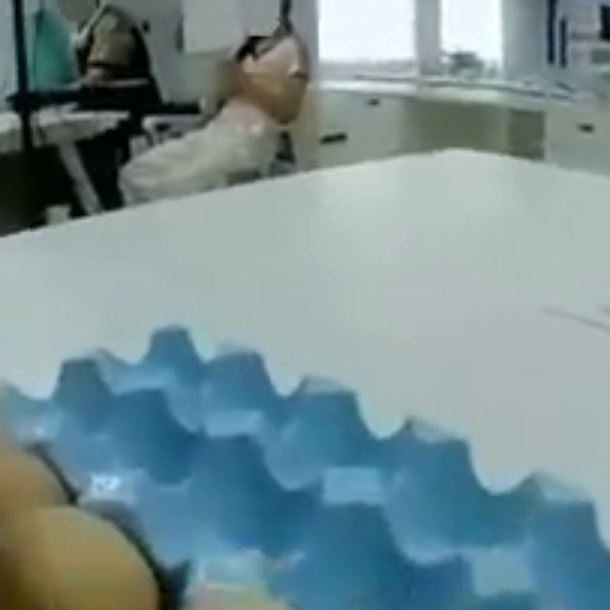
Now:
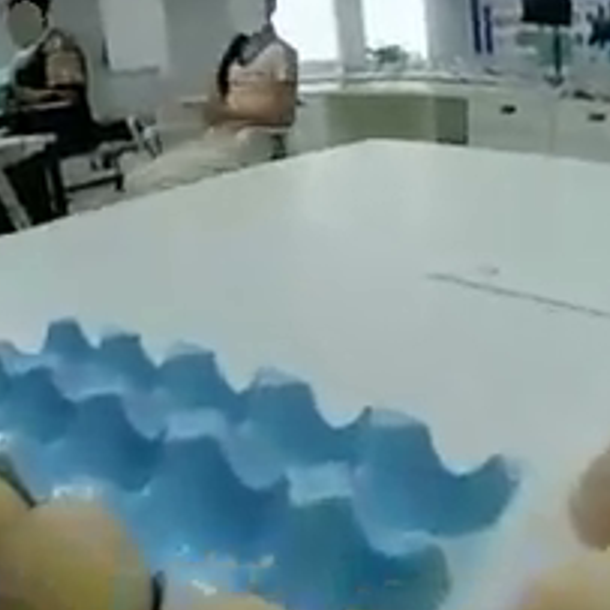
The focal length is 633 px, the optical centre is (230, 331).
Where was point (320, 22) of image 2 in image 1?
[399, 21]
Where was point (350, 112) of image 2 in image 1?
[424, 116]
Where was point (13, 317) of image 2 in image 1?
[99, 310]
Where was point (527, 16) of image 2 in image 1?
[604, 34]
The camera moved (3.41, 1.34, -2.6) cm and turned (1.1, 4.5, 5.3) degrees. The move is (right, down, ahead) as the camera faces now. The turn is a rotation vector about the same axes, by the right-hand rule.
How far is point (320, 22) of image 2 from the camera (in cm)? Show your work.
Same point in image 1: (399, 21)
Lens distortion: too large to triangulate
Estimated depth ≈ 559.2 cm
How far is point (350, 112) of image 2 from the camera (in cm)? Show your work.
Same point in image 1: (424, 116)
Lens distortion: too large to triangulate
Estimated depth ≈ 309.8 cm
